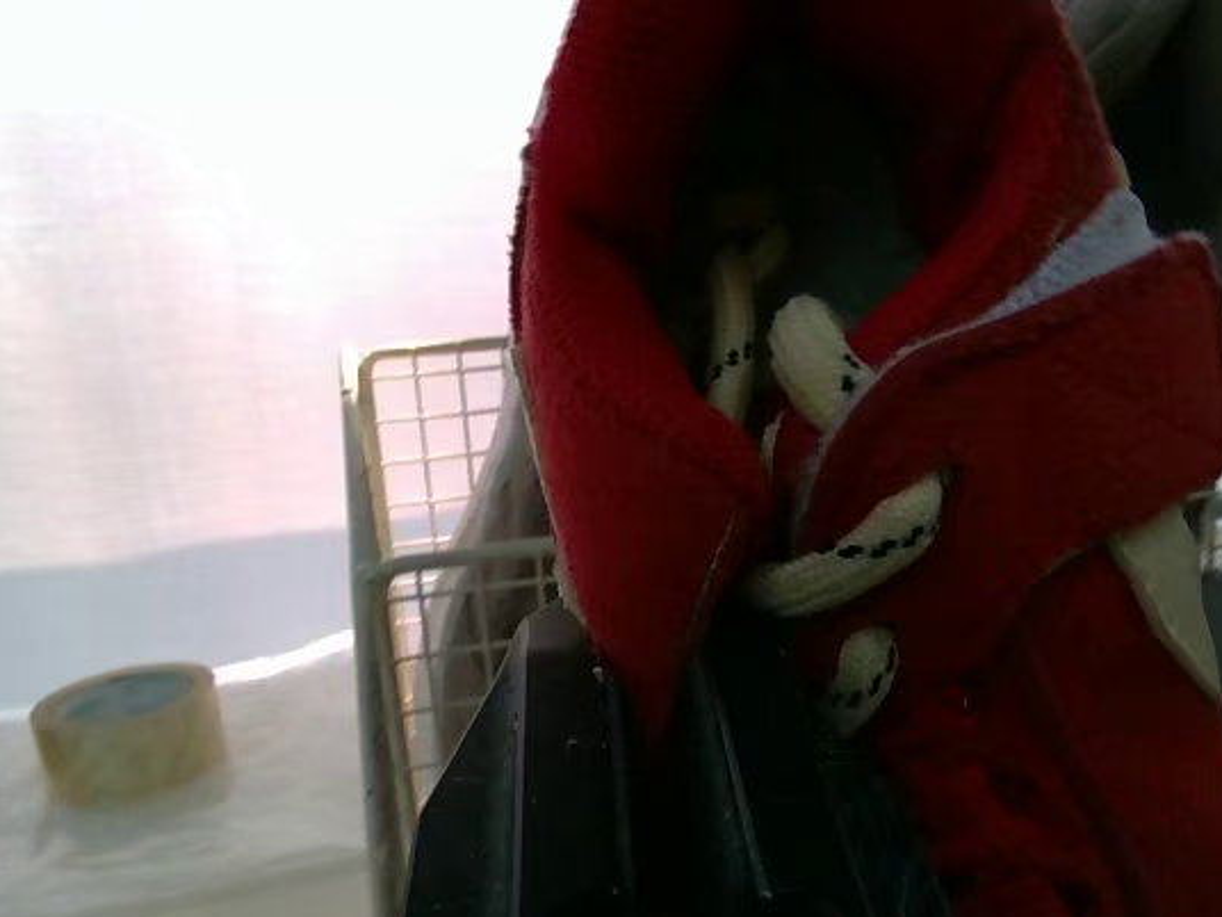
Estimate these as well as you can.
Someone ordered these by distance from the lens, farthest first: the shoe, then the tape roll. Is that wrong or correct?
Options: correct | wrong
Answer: wrong
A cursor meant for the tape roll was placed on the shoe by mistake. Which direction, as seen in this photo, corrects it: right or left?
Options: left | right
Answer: left
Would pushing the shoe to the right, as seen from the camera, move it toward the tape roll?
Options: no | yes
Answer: no
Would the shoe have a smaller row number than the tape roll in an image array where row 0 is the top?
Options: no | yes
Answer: yes
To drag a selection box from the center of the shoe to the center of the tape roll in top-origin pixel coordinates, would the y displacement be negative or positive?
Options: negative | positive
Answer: positive
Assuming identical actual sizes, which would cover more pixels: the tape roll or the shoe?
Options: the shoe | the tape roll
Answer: the shoe
